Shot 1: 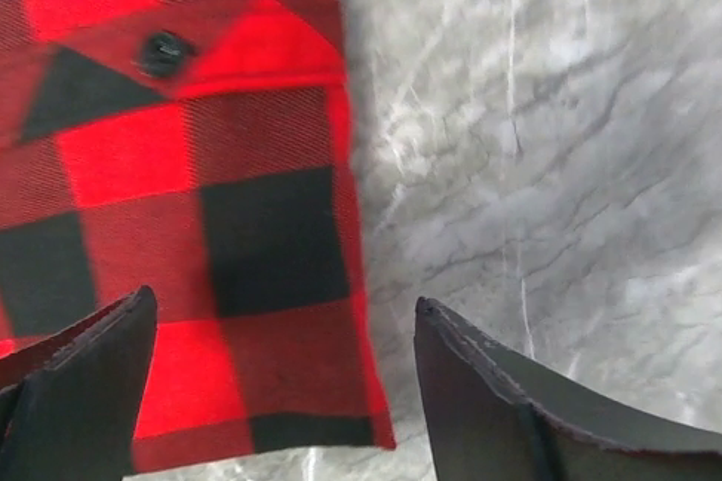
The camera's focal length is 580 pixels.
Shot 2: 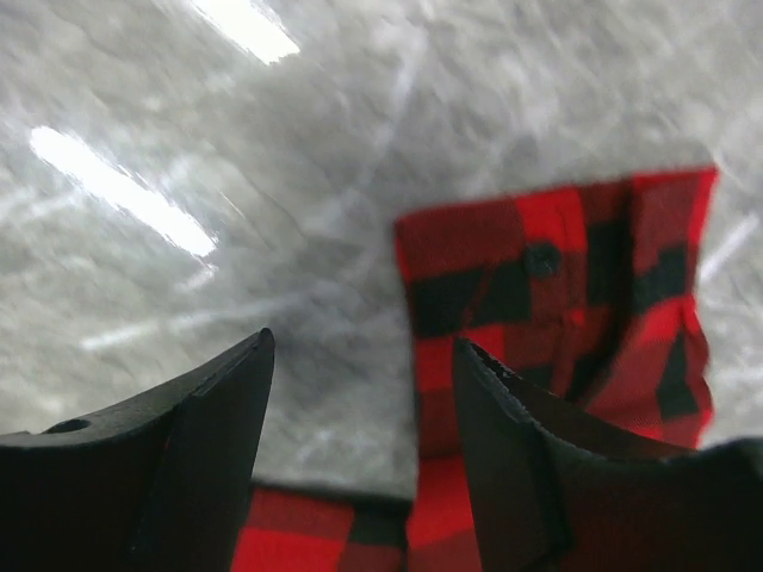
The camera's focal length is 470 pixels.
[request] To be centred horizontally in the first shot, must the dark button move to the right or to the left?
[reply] right
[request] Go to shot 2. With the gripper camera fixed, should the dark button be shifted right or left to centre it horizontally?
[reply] left
